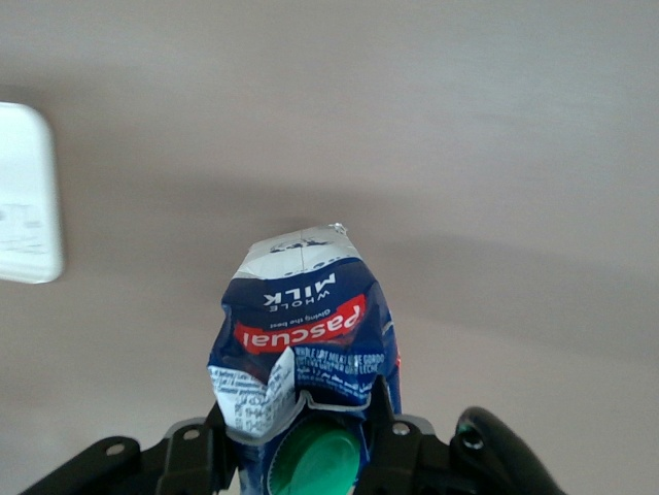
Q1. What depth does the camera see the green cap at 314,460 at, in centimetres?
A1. 13 cm.

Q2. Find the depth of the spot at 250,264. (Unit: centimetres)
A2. 20 cm.

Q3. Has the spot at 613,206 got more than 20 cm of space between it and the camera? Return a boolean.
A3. True

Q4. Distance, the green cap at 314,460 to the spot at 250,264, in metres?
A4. 0.10 m.

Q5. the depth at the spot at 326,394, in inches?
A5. 5 in.

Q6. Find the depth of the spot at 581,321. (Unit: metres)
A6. 0.40 m.

